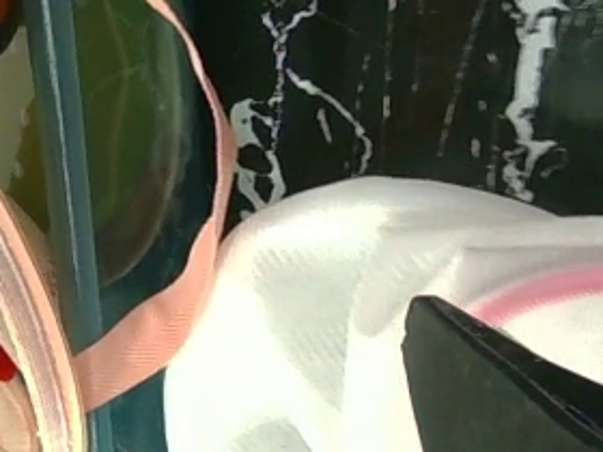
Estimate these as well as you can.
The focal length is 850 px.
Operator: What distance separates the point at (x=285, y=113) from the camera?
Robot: 28.1cm
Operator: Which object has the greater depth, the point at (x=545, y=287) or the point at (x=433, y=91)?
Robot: the point at (x=433, y=91)
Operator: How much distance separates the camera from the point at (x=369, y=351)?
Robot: 20.8cm
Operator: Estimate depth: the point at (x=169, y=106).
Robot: 28.6cm
